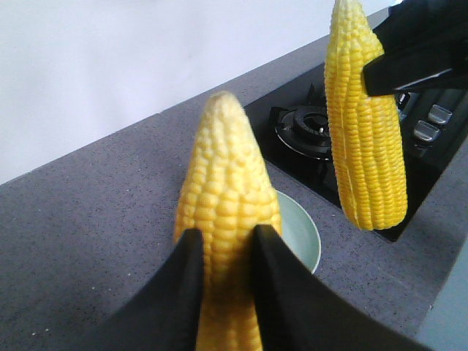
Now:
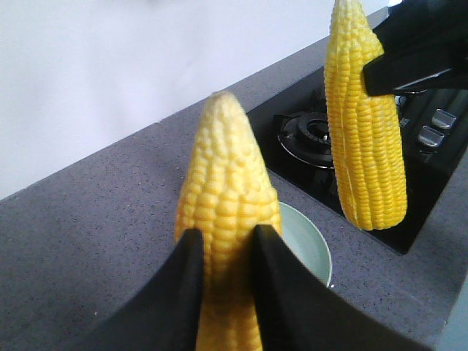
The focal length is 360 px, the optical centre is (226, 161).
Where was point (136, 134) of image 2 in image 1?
[137, 124]
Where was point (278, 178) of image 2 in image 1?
[273, 167]
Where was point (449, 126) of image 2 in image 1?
[445, 121]
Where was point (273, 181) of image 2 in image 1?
[268, 171]
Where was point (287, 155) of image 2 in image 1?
[283, 146]
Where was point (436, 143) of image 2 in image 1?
[431, 138]
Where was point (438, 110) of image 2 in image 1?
[434, 106]
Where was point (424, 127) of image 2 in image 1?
[419, 122]
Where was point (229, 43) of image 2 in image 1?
[230, 38]
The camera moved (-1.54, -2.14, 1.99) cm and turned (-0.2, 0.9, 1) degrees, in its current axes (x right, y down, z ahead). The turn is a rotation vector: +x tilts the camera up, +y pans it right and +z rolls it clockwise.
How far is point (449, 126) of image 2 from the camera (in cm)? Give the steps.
Match in image 1: (445, 121)
Lens distortion: small
Corrected for the turn = (445, 121) rotated by (0.2, -0.9, -1) degrees = (437, 116)
Disparity in x = 437 − 449 = -12 px
Pixels from centre = 437 − 226 = 211 px
Depth = (focal length × move right − pixels from centre × move ahead) / disparity = (360 × (-1.54) − 211 × 1.99) / (-12) = (-554.4 − 419.89) / (-12) = -974.29 / (-12) = 81.2 cm
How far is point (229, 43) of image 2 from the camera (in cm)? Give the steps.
Match in image 1: (230, 38)
Lens distortion: small
Corrected for the turn = (230, 38) rotated by (0.2, -0.9, -1) degrees = (222, 37)
Disparity in x = 222 − 229 = -7 px, too small to triangulate
Depth by eye ≈ 82.3 cm
